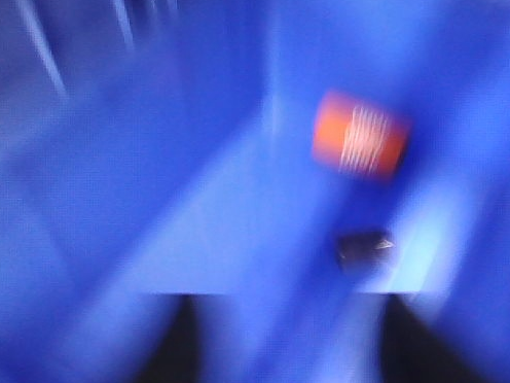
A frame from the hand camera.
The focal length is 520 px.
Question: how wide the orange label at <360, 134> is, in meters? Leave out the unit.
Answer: 0.078

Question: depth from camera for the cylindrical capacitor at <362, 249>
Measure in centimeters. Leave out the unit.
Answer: 37.8

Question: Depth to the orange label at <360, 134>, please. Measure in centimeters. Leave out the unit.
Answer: 42.1

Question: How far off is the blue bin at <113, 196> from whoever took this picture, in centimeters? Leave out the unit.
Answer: 33.5

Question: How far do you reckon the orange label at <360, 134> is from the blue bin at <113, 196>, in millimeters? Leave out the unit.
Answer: 198

